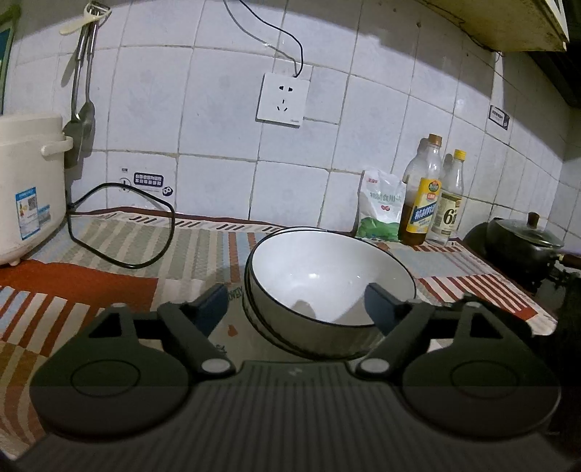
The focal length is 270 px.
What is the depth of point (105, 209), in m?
0.46
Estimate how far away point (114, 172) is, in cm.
44.3
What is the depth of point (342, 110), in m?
0.50
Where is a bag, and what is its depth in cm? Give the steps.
Position in the image: (382, 194)
Edge pixels: (376, 238), (385, 173)
Size in pixels = √((385 − 376)² + (238 − 173)²) = 66 px
Actual size ≈ 14.7 cm
Distance = focal length × actual size ÷ size in pixels = 270 × 14.7 ÷ 66 = 60.1 cm
